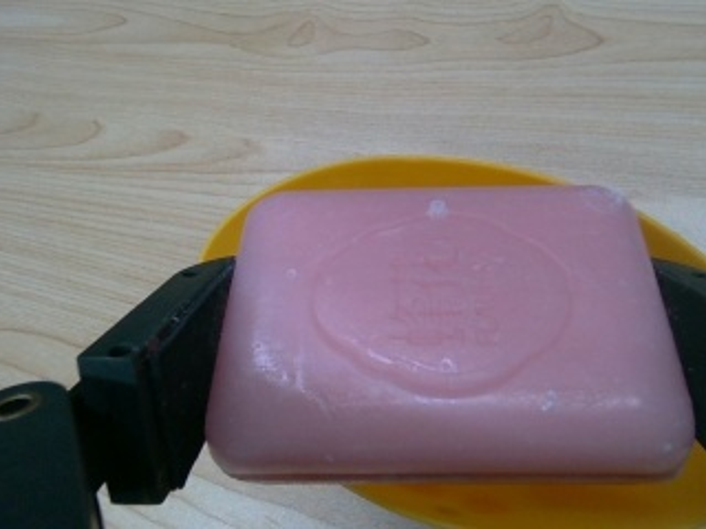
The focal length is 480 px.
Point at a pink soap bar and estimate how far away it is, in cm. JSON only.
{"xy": [446, 351], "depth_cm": 7.3}
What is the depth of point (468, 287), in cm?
7.8
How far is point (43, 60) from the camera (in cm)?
25.0
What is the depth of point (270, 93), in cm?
20.7
